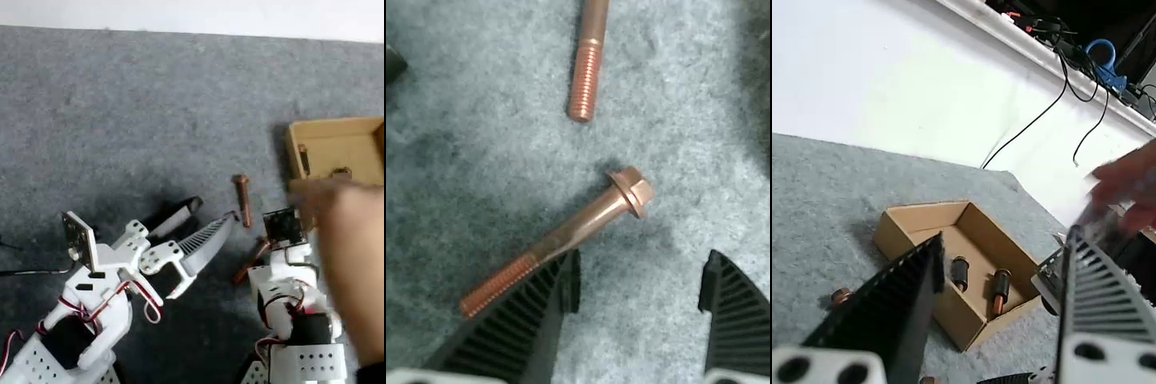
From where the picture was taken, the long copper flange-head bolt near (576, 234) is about 128 millimeters away.
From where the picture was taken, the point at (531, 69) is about 147 millimeters away.
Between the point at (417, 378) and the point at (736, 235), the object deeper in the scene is the point at (736, 235).
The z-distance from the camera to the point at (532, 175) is 139 millimeters.
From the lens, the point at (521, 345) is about 86 millimeters away.
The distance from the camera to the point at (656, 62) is 148 millimeters.
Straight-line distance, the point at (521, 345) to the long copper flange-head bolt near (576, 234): 47 millimeters.
